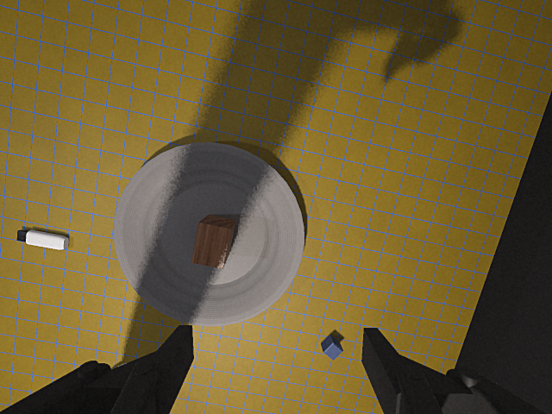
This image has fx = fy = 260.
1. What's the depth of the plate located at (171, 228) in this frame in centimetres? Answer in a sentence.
It's 30.7 centimeters away.
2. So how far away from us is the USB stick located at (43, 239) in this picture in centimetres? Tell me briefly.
About 29.8 centimeters.
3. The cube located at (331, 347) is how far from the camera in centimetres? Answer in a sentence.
Its depth is about 32.1 centimeters.
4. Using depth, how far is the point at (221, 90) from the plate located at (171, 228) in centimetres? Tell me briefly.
About 16.6 centimeters apart.
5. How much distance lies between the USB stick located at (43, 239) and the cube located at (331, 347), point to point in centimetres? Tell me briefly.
Somewhere around 36.1 centimeters.
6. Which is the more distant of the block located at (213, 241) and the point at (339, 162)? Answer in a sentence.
The point at (339, 162), it's more distant.
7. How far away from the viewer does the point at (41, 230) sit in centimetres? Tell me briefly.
Looks like 30.6 centimeters.
